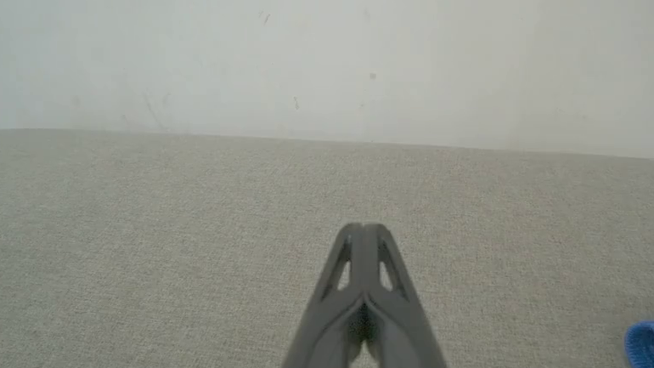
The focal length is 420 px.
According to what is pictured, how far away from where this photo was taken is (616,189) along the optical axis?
0.402m

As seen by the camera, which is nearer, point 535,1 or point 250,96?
point 535,1

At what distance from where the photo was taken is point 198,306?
0.297 meters

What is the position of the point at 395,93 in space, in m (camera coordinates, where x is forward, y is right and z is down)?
(0.624, 0.103, -0.137)

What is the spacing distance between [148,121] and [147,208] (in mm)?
415

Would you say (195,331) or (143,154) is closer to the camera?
(195,331)

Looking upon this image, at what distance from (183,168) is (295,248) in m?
0.196

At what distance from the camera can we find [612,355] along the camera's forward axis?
0.244m

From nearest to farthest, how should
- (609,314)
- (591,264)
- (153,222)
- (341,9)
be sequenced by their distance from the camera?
1. (609,314)
2. (591,264)
3. (153,222)
4. (341,9)

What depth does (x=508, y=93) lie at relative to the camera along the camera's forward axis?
584 mm

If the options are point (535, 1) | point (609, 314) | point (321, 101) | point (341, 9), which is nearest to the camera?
point (609, 314)

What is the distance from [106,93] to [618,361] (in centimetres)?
79.9

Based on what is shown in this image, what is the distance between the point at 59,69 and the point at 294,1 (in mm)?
442

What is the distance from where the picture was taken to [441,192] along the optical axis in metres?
0.399

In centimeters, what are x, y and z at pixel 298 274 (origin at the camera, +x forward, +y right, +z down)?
(31.3, -2.1, 6.7)

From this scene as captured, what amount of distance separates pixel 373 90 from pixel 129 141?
0.340 metres

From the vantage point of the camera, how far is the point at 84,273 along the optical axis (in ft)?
1.094

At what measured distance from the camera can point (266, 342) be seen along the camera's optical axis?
271 mm

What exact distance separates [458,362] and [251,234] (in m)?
0.190

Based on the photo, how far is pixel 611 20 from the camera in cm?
49.8

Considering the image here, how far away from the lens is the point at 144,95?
0.734 m

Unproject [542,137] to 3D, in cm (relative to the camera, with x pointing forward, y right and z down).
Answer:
(60.8, 32.7, -7.1)
